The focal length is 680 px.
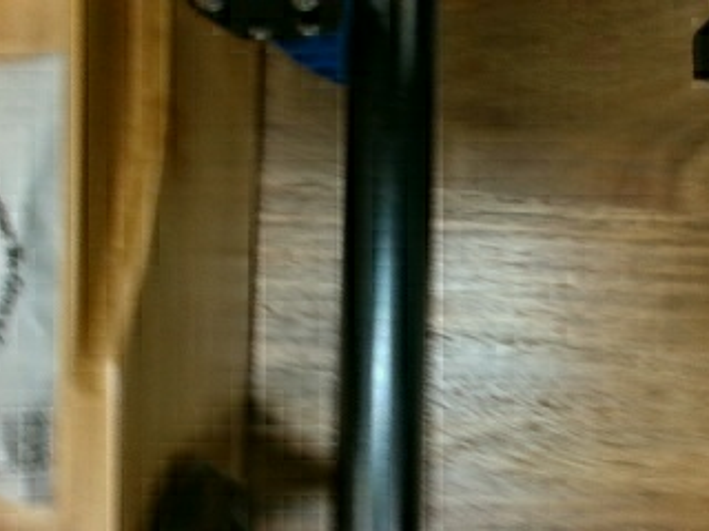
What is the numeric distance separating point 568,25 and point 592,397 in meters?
0.119

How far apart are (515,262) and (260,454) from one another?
0.104 m

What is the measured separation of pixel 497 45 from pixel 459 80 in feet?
0.054

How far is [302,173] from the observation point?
225 mm

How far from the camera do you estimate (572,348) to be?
213mm

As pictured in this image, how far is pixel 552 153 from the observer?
0.215 meters

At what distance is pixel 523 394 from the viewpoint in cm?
21.5

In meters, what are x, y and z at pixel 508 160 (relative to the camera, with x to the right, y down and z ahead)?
(0.049, -0.034, 0.217)

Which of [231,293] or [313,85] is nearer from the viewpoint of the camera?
[231,293]

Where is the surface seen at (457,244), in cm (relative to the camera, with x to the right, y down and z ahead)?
(3.3, -0.7, 21.8)

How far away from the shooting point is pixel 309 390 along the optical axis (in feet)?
0.736

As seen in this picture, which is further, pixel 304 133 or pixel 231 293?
pixel 304 133

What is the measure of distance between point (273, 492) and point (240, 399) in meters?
0.035

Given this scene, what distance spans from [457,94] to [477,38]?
0.062ft

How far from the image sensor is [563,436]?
21.4 cm

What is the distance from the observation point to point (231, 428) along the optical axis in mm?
209

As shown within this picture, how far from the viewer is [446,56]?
21.9 cm

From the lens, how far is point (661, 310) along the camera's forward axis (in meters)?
0.210

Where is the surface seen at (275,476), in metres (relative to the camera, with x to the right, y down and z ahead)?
(-0.025, 0.069, 0.225)

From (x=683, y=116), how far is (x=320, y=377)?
142 mm
